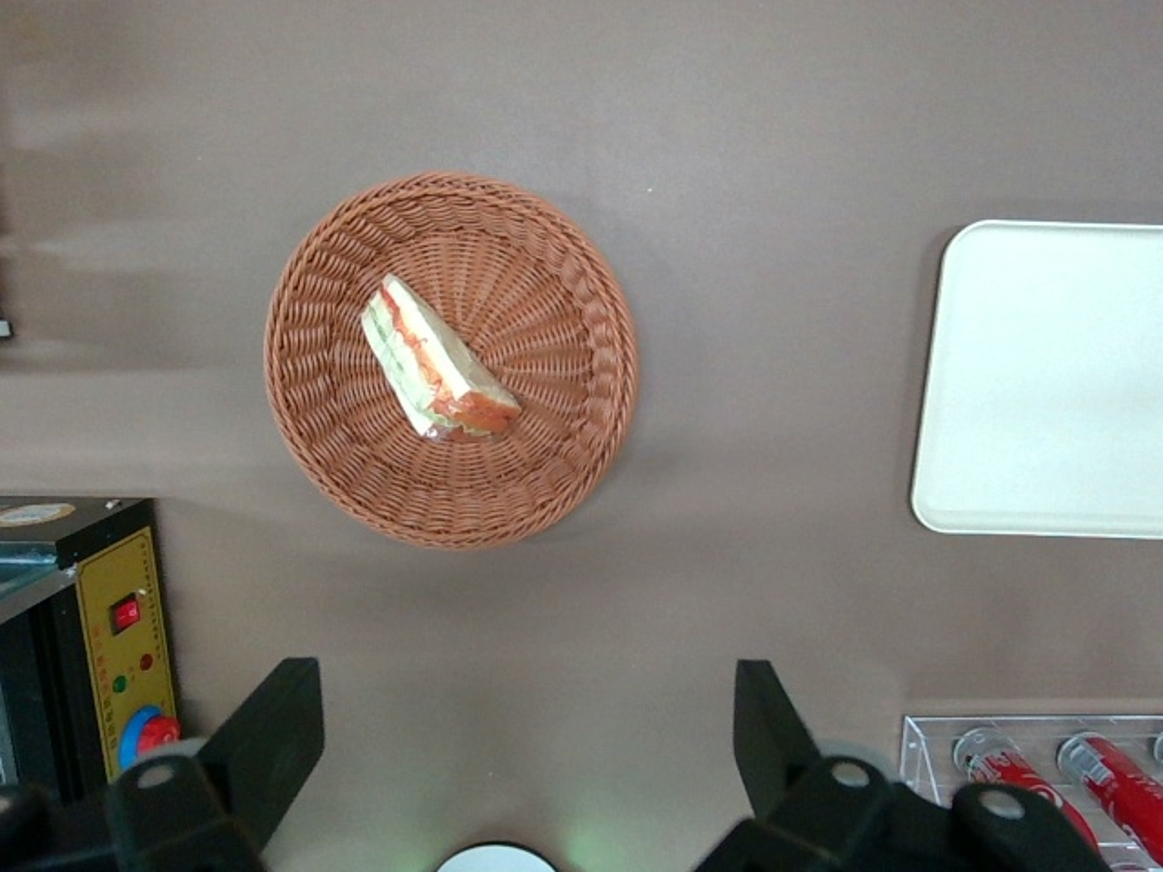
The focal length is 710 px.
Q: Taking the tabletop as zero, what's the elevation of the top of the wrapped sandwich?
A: approximately 12.6 centimetres
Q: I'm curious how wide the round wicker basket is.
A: approximately 28.9 centimetres
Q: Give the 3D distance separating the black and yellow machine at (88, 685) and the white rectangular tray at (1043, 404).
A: approximately 81.4 centimetres
